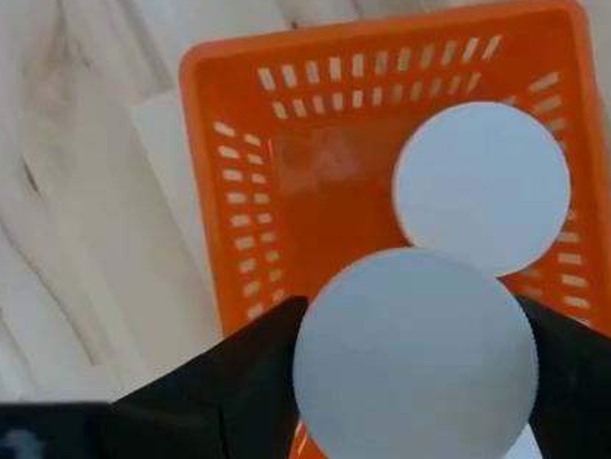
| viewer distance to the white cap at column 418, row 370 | 0.083 meters |
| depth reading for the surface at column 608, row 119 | 0.175 meters |
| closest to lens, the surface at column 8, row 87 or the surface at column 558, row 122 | the surface at column 558, row 122 |
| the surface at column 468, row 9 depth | 0.125 meters |
